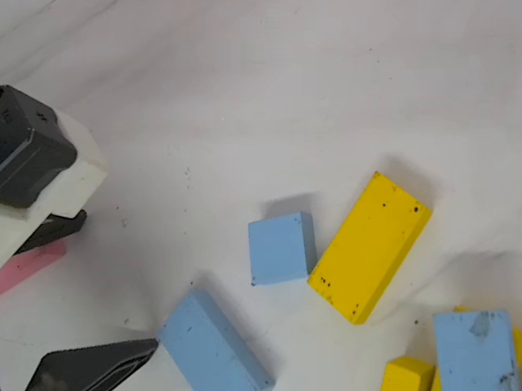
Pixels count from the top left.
Depth reading at the blue square block @ (280,240)? Roughly is fine. Answer in a sentence.
Answer: The distance from the camera to the blue square block @ (280,240) is 27cm.
How wide is the blue square block @ (280,240), so I know how far to open the claw? Roughly is fine. Answer in a sentence.
Answer: The breadth of the blue square block @ (280,240) is about 3cm.
